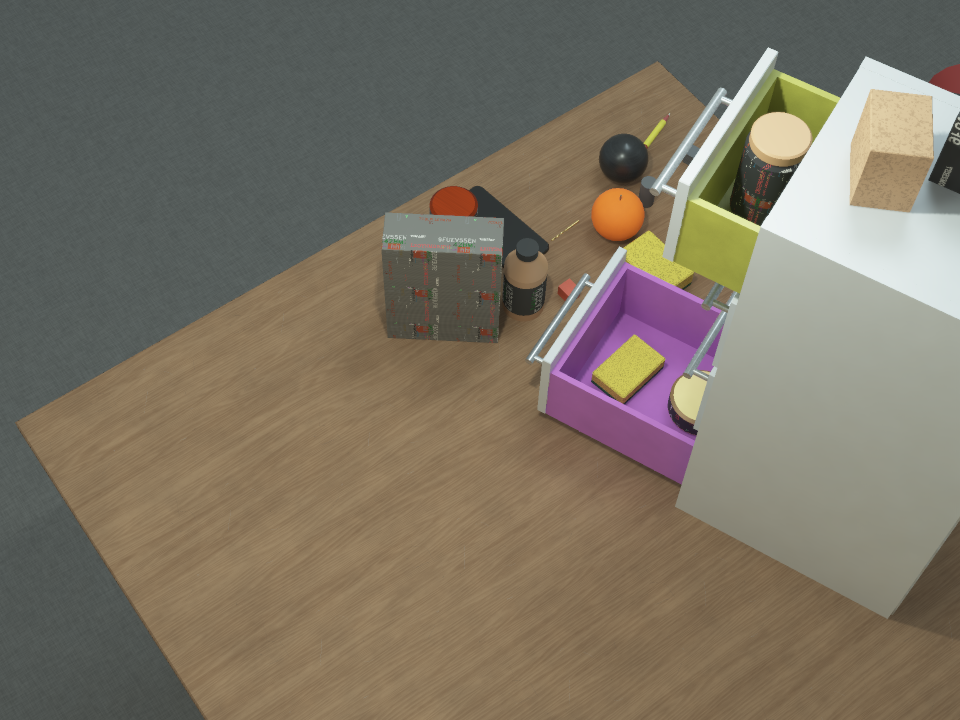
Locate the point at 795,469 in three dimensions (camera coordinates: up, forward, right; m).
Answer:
(-0.125, 1.640, 0.359)

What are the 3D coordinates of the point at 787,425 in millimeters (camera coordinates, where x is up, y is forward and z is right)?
(-72, 1580, 337)

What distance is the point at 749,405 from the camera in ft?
5.22

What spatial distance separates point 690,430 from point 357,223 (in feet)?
4.90

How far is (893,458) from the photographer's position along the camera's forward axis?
1.52 metres

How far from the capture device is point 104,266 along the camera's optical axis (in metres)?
3.15

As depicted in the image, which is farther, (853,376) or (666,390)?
(666,390)

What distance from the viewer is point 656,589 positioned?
180.6 cm

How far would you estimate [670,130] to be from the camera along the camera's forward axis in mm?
2194

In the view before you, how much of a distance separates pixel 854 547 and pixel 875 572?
1.87 inches

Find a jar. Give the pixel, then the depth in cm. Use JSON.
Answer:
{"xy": [768, 164], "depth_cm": 143.8}

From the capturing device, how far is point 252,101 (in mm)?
3399

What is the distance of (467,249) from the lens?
1.81 metres

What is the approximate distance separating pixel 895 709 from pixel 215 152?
6.996ft

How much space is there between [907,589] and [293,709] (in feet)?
2.44

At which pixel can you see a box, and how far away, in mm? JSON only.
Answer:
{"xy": [442, 276], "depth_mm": 1857}

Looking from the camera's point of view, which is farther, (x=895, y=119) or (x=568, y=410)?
(x=568, y=410)

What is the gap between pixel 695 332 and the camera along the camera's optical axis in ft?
6.37

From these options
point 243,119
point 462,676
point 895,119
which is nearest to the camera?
point 895,119
